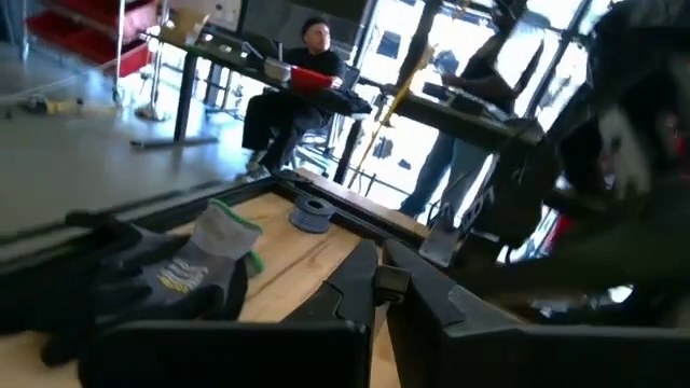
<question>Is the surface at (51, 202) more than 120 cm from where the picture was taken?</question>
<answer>yes</answer>
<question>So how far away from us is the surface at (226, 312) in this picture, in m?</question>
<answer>0.325 m</answer>
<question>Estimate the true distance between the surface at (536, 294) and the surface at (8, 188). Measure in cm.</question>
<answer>217.6 cm</answer>
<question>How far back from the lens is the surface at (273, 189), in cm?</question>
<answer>62.5 cm</answer>
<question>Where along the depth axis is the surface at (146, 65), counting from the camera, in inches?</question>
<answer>116.6 in</answer>
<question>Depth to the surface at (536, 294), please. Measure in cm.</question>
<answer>11.3 cm</answer>
